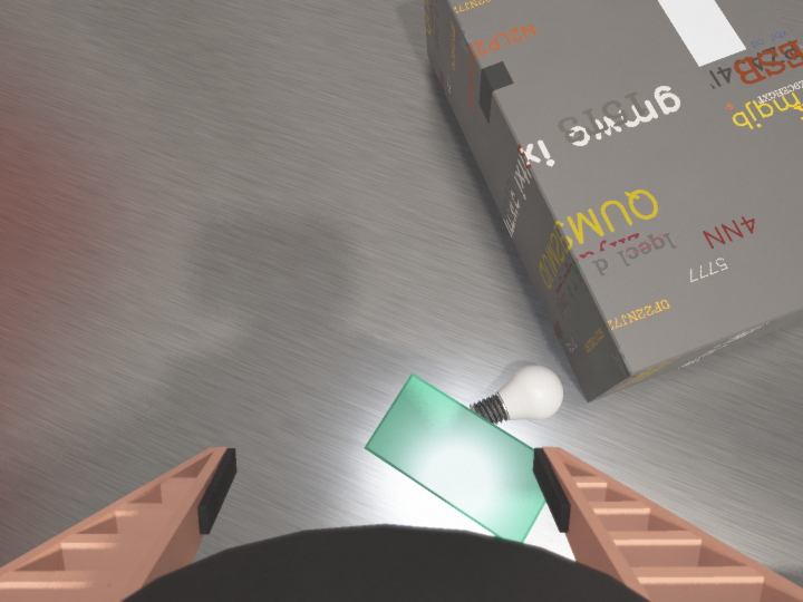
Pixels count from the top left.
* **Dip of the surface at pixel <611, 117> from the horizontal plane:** 0°
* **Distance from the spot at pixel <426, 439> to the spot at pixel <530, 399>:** 4.6 inches
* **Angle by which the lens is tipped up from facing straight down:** 17°
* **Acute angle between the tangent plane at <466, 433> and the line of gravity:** 90°
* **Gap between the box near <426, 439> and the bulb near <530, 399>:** 0.3 inches
